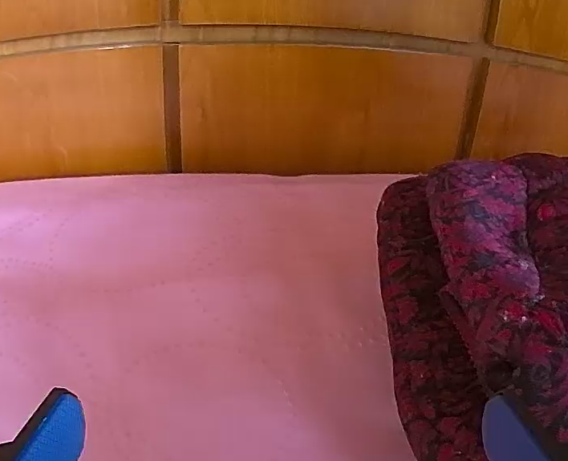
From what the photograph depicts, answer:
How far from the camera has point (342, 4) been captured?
0.522 metres

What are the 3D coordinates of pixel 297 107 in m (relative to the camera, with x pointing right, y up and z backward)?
(0.016, 0.148, -0.588)

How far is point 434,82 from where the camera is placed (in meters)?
0.584

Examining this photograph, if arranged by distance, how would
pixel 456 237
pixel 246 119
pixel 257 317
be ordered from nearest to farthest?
pixel 456 237
pixel 257 317
pixel 246 119

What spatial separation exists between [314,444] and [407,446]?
49 millimetres

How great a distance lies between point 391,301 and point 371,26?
0.397 m

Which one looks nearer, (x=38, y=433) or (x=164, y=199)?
(x=38, y=433)

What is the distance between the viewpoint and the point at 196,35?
52.7cm

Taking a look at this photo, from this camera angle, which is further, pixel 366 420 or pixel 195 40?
pixel 195 40

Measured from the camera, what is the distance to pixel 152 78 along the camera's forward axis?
547mm

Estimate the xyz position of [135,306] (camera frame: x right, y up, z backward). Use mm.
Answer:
(-102, -51, -328)

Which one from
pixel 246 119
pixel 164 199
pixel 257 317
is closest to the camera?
pixel 257 317

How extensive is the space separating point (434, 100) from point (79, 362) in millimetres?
512

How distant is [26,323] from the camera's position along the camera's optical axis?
303 mm

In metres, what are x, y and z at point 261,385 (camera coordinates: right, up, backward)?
(-0.013, -0.087, -0.272)

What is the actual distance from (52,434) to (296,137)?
0.545 meters

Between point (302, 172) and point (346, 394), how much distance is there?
15.94 inches

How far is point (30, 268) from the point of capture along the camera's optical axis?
35.8 centimetres

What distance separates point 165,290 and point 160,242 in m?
0.073

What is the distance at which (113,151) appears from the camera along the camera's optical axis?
589 mm

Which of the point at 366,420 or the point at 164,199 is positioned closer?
the point at 366,420

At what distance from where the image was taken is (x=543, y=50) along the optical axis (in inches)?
22.15

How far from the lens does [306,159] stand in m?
0.625
